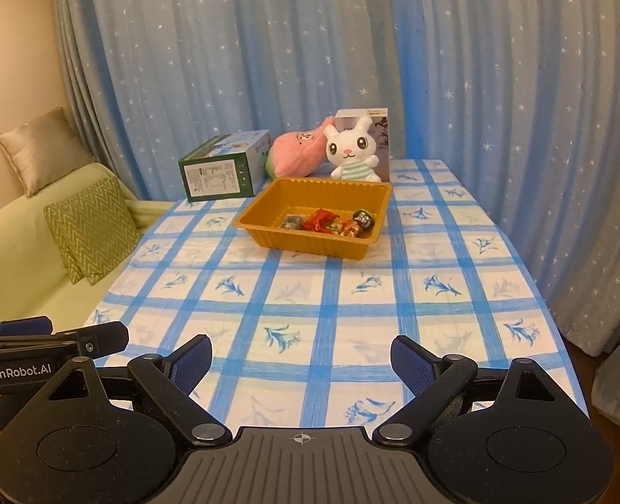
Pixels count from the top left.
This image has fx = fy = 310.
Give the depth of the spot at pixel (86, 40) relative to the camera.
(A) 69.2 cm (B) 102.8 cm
B

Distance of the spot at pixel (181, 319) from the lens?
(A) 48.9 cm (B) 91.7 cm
A

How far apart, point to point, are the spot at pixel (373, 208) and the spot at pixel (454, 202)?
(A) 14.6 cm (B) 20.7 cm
B

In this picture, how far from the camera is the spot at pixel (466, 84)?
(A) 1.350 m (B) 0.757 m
B

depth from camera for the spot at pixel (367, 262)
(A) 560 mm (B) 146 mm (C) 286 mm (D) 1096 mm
A

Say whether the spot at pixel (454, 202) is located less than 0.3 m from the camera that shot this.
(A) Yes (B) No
B

